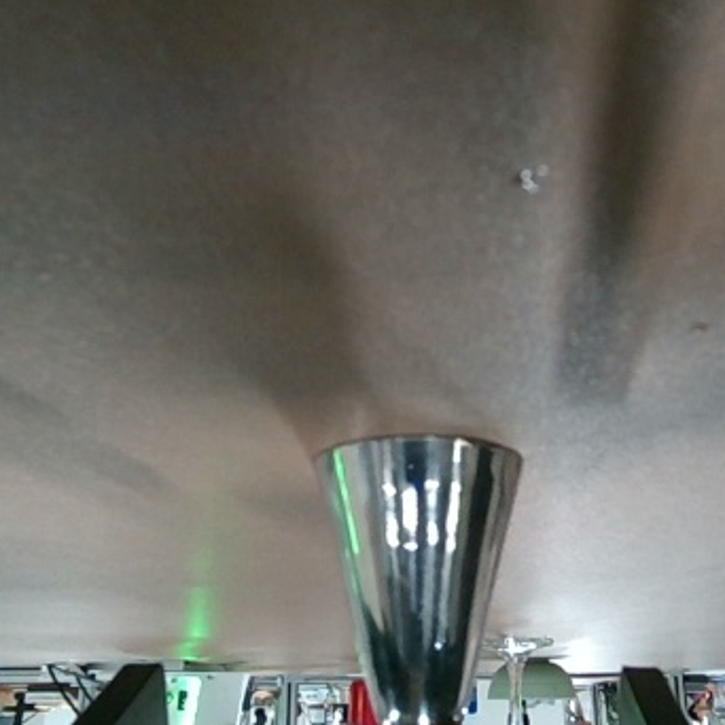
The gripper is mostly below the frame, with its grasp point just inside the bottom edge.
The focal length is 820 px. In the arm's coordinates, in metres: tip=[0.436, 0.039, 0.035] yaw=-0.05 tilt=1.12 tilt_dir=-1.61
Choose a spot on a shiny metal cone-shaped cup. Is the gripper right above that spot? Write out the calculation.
Shiny metal cone-shaped cup: at (418, 569)
Spot straight below the gripper: (389, 492)
Error right in the image ≈ 0.007 m
Error up in the image ≈ 0.032 m (measured in the arm's xy plane; from this camera angle, the point appears below the landing spot)
Image right, in the arm's axes = (cos(yaw), sin(yaw)) = (cos(-0.05), sin(-0.05)) = (0.999, -0.050)
Image up, in the arm's axes = (-sin(yaw), cos(yaw)) = (0.050, 0.999)
Move = error right × image right + error up × image up = 0.007 × (0.999, -0.050) + 0.032 × (0.050, 0.999) = (0.009, 0.032) m
New position = tip + move = (0.436, 0.039) + (0.009, 0.032) = (0.445, 0.071) m
Length of the move = √(0.009² + 0.032²) = 0.033 m
Lined up (within 0.02 m)? 0.033 ≥ 0.02, so no
